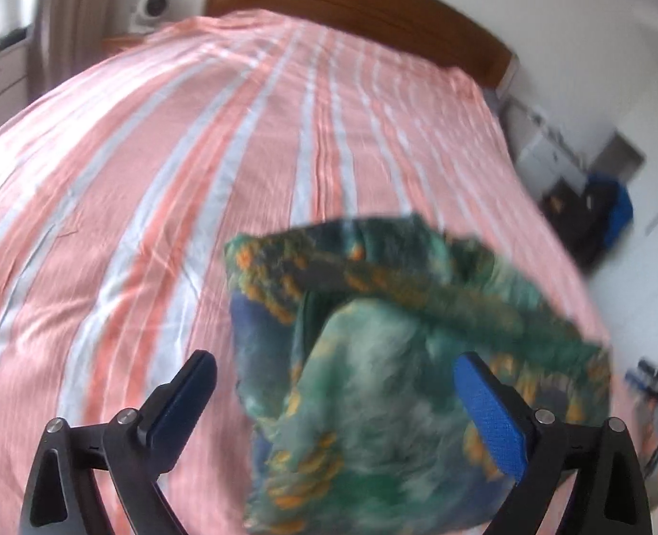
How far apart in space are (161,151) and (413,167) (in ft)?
1.614

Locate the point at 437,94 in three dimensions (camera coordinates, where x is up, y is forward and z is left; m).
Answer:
(0.801, 1.123, -0.494)

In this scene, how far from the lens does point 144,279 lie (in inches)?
9.50

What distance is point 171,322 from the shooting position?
229 mm

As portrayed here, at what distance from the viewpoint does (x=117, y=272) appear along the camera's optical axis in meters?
0.232

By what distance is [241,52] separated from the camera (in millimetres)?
751

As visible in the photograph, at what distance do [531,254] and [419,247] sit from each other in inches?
15.17

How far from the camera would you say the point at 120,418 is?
61mm

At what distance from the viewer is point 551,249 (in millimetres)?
623

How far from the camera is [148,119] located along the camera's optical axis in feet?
1.254

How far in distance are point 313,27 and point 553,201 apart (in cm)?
187.0

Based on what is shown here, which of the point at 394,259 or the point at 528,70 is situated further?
the point at 528,70

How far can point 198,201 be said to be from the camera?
0.323m

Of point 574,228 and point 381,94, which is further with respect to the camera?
point 574,228

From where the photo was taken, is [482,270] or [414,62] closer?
[482,270]

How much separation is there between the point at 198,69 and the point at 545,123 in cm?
196.6

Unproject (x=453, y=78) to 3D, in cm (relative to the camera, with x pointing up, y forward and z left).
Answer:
(104.1, 126.7, -67.8)
